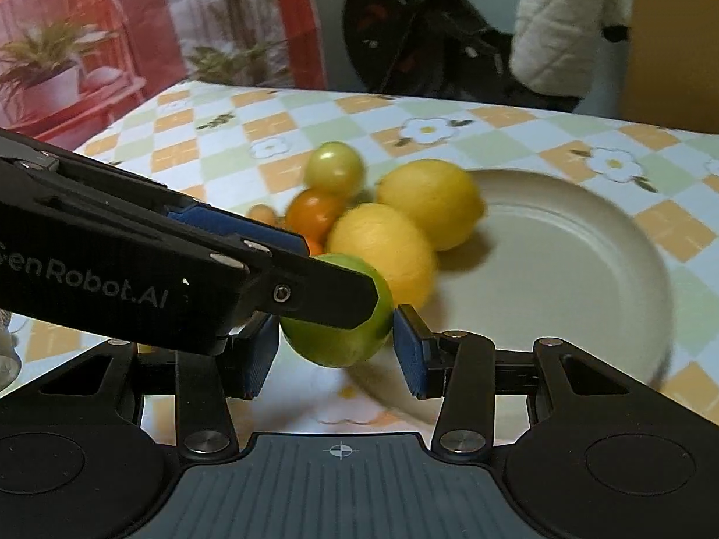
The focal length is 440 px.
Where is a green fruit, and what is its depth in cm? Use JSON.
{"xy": [334, 169], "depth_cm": 30.4}
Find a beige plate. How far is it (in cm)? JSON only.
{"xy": [554, 261], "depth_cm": 23.5}
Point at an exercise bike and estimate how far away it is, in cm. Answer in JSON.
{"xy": [412, 29], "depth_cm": 115.5}
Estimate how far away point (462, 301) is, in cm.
23.0
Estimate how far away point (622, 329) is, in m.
0.184
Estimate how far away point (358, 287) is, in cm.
12.6
